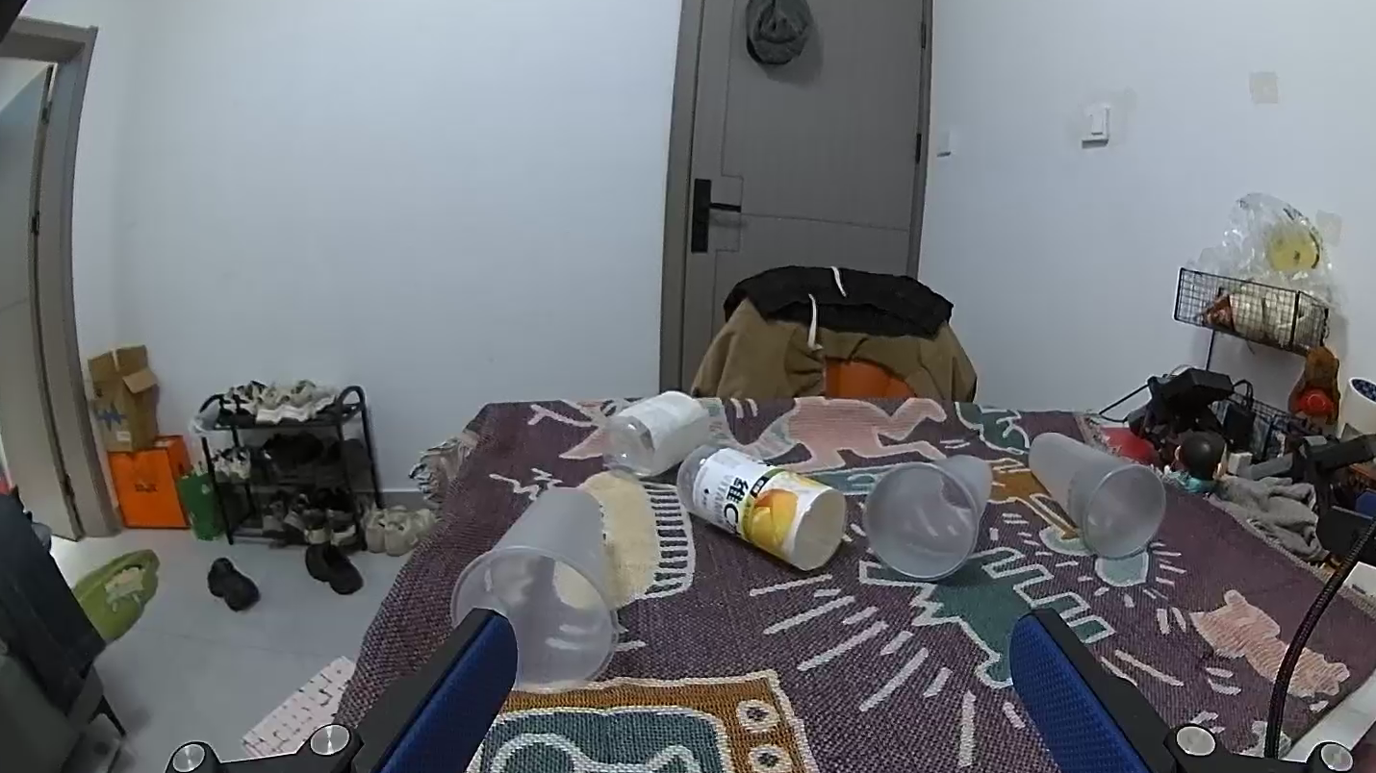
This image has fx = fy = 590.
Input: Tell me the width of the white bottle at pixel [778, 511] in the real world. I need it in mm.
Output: 60
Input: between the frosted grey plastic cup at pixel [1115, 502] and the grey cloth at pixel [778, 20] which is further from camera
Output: grey cloth
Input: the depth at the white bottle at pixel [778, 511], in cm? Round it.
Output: 41
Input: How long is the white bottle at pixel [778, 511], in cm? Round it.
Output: 14
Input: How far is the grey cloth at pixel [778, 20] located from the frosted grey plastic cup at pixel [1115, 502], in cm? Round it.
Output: 173
